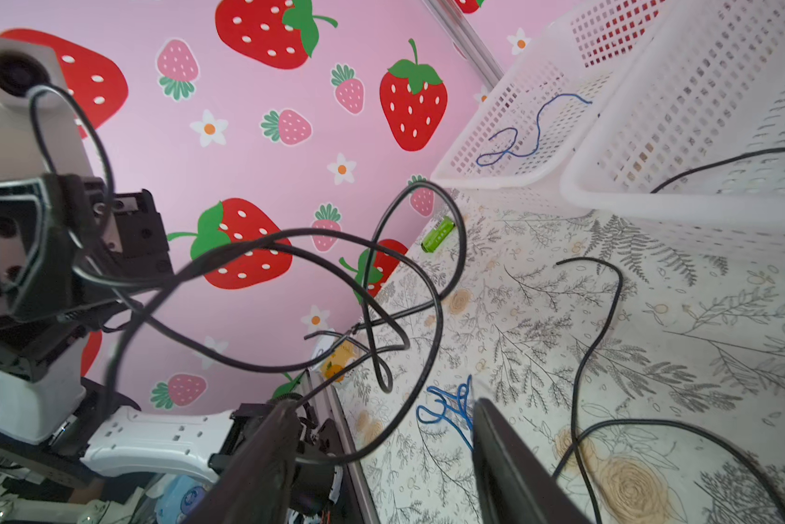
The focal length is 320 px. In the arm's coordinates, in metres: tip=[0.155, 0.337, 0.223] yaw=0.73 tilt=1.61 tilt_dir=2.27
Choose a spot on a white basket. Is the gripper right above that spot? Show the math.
White basket: at (734, 78)
Spot straight below the gripper: below the image
Offset right in the image: about 0.295 m
Offset up in the image: about 0.254 m
Image right, in the arm's axes = (cos(yaw), sin(yaw)) = (cos(0.73), sin(0.73)) = (0.745, 0.667)
Image up, in the arm's axes = (-sin(yaw), cos(yaw)) = (-0.667, 0.745)
Move = offset right * image right + offset up * image up = 0.295 * (0.745, 0.667) + 0.254 * (-0.667, 0.745) = (0.050, 0.386) m
New position = tip + move = (0.155, 0.337) + (0.050, 0.386) = (0.205, 0.723) m
Distance to move = sqrt(0.050^2 + 0.386^2) = 0.389 m
Lined up (within 0.02 m)? 0.389 >= 0.02, so no
